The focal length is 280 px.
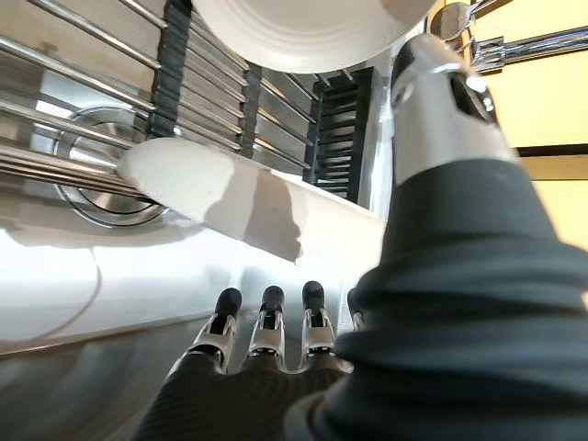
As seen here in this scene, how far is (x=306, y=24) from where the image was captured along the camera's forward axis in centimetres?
33.9

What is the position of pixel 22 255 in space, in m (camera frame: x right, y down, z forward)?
(-0.213, 0.024, 0.222)

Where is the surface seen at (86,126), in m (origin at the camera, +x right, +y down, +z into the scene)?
(-0.173, -0.083, 0.238)

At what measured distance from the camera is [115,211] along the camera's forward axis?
0.888 feet

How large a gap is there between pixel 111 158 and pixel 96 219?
57 millimetres

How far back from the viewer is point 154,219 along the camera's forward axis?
300 mm

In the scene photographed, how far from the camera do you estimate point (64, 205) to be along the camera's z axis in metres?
0.24

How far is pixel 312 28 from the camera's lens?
34.1cm

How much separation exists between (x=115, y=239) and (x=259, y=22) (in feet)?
0.94

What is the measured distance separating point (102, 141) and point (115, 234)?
0.282 feet

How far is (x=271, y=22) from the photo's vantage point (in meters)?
0.33

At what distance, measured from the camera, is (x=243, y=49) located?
1.101ft

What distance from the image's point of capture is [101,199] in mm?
261
